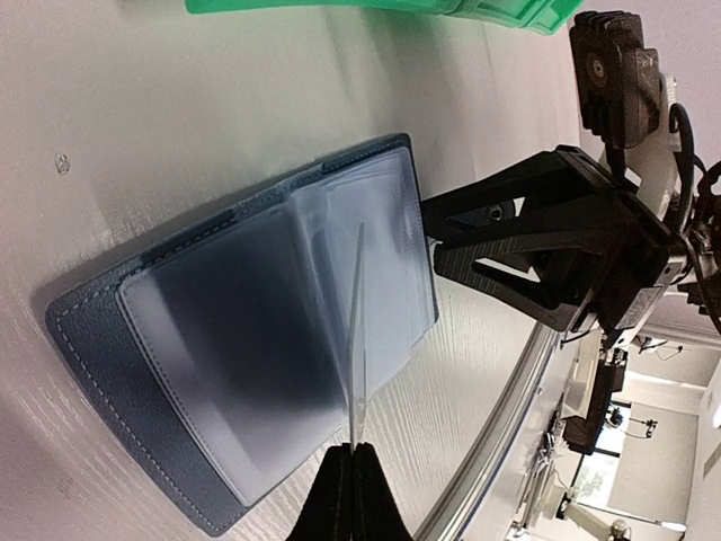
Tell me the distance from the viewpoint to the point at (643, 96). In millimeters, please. 109 mm
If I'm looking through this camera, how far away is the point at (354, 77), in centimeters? 14.3 cm
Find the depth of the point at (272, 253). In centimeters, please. 12.0 cm
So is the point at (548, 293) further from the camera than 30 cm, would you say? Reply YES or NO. NO
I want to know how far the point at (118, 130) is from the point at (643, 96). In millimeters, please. 177 mm
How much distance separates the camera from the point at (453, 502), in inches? 12.2 in
